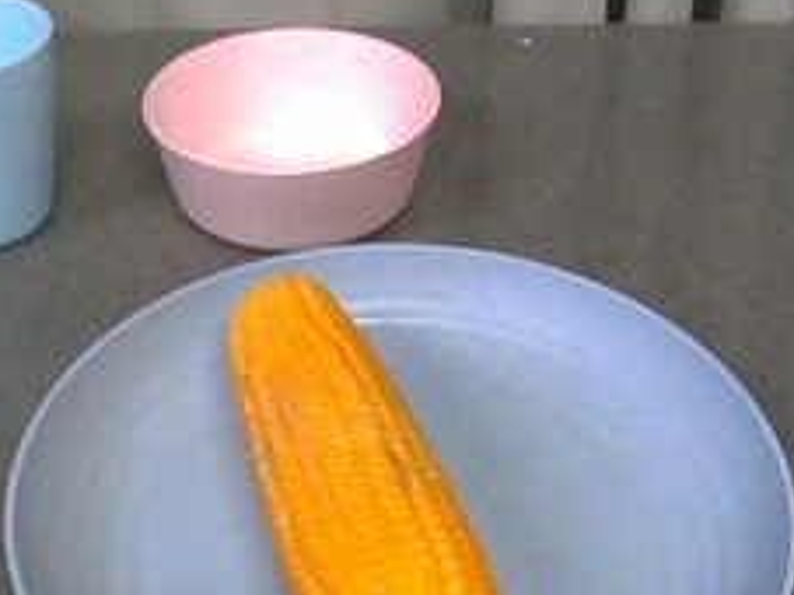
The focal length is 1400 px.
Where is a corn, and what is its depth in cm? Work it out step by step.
Position in the image: (386, 568)
Opposite edges: (268, 519), (438, 462)
Size in the image = √((438 − 268)² + (519 − 462)²) = 179 px
Actual size ≈ 4.9 cm
Depth = focal length × actual size / size in the image = 1400 × 4.9 / 179 = 38.3 cm
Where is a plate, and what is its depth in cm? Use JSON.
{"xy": [613, 460], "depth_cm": 44.0}
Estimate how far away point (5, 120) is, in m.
0.529
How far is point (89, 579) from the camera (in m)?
0.393
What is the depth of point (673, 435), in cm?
43.7
